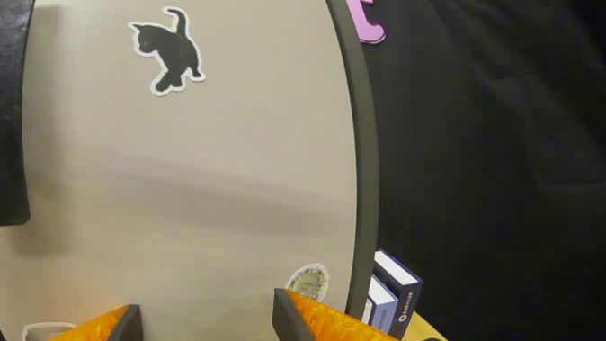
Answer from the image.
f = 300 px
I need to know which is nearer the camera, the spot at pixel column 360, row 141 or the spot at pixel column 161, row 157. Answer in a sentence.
The spot at pixel column 161, row 157 is closest.
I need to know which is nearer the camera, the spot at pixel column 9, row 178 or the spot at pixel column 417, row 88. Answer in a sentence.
The spot at pixel column 9, row 178 is closest.
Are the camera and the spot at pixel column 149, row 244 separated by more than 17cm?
No.
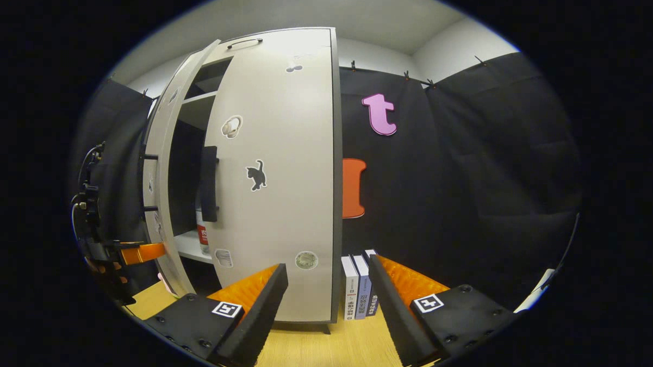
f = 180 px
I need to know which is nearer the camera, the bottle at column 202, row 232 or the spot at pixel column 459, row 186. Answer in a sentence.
The bottle at column 202, row 232 is closest.
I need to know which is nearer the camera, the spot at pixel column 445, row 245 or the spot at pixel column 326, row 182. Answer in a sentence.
The spot at pixel column 326, row 182 is closest.
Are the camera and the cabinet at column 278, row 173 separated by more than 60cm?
No.
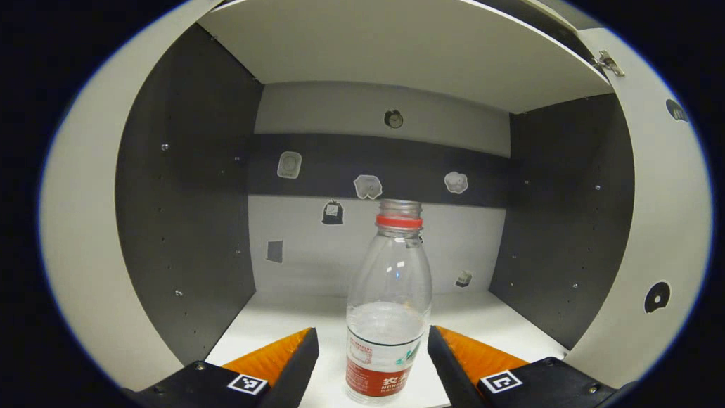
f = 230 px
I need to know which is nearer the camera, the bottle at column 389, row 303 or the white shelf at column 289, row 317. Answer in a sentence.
The bottle is closest.
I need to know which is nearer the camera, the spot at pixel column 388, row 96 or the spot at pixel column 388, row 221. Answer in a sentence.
The spot at pixel column 388, row 221 is closest.
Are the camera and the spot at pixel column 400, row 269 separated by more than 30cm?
No.
